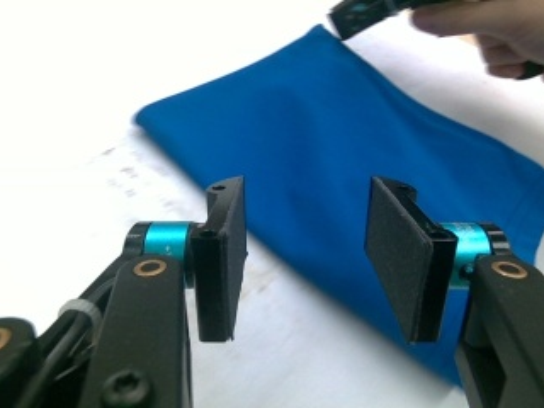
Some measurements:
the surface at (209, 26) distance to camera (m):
0.337
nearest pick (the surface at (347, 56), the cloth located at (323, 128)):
cloth located at (323, 128)
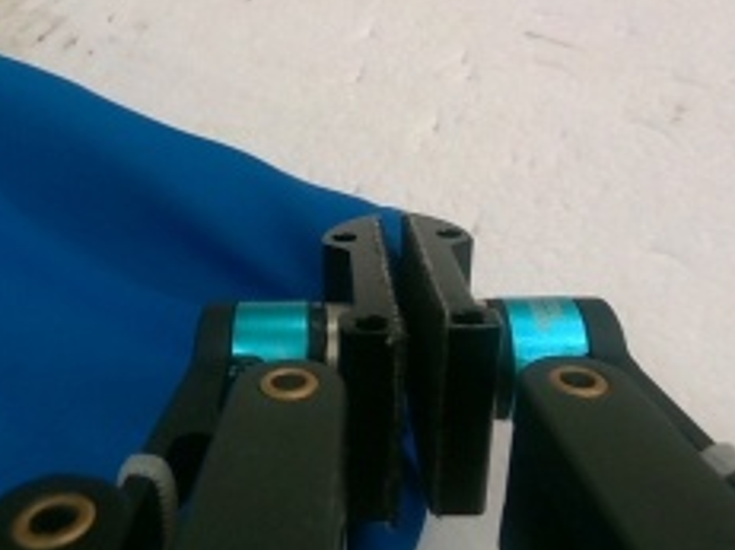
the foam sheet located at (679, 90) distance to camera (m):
0.176
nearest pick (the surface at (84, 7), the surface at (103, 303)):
surface at (103, 303)
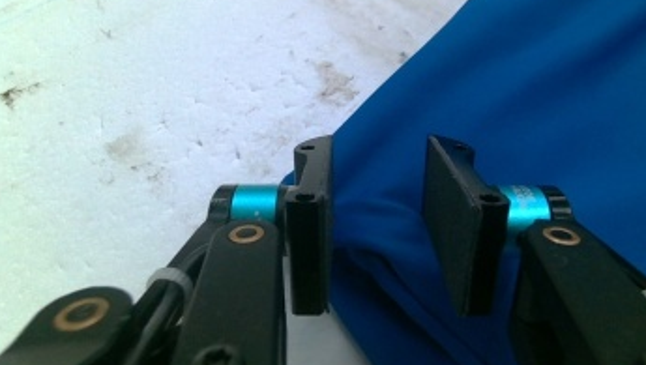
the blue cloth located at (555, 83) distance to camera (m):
0.137
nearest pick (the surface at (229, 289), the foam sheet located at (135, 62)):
surface at (229, 289)
